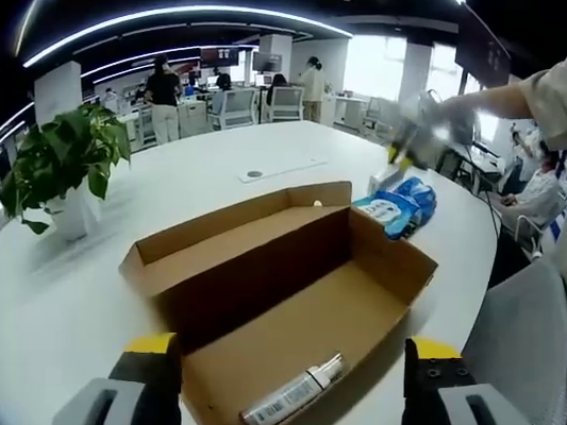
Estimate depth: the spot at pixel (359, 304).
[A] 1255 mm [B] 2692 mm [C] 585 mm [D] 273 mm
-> D
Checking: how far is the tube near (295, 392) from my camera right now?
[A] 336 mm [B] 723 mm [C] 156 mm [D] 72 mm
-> C
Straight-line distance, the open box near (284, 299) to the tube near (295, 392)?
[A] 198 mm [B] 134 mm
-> B
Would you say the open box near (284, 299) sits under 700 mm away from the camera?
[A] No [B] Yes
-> B
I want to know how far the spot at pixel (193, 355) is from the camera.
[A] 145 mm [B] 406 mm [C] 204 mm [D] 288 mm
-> C
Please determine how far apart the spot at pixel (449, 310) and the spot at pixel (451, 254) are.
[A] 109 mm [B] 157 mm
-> B
